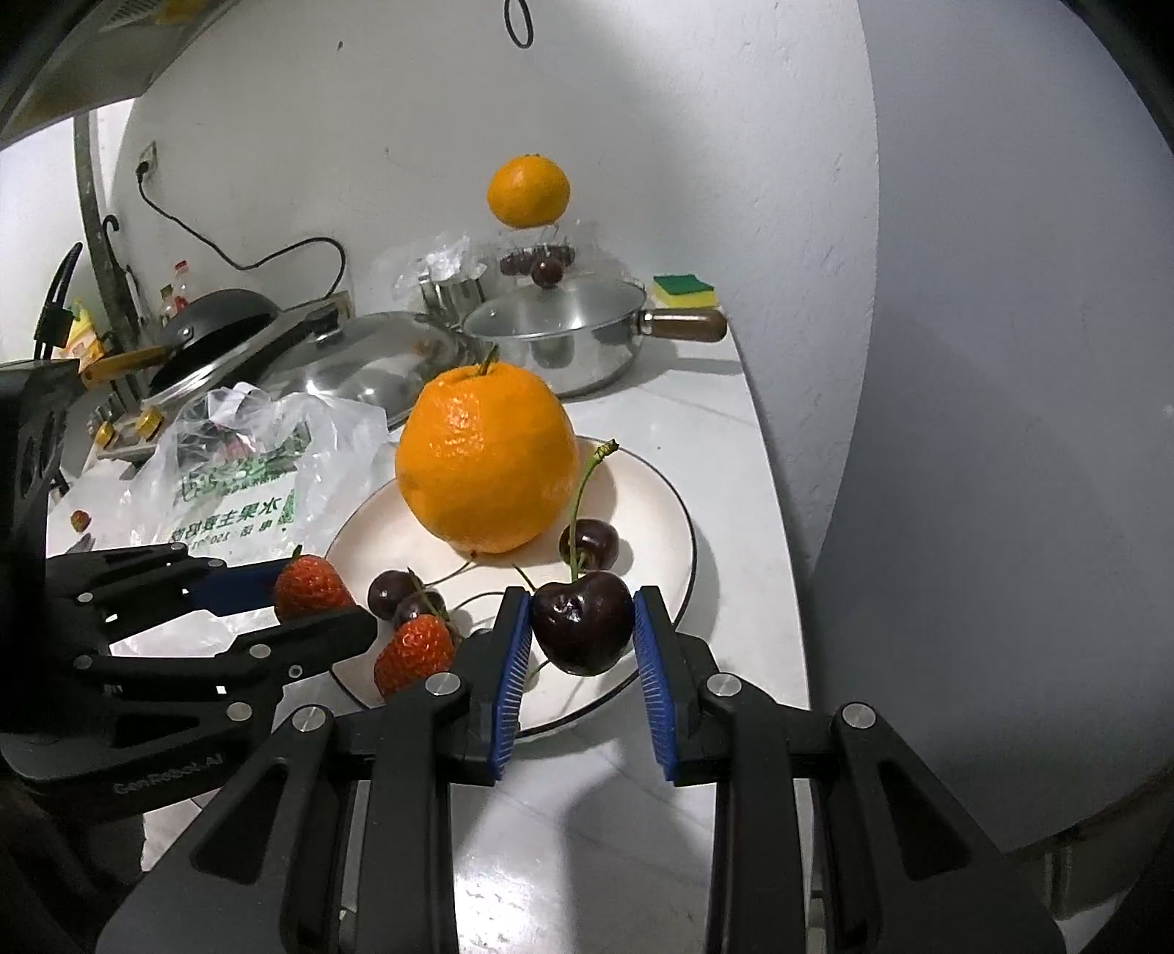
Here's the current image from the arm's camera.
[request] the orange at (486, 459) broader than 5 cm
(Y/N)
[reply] Y
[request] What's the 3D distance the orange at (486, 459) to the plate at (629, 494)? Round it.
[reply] Around 9 cm
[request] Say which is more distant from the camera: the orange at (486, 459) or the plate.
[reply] The plate
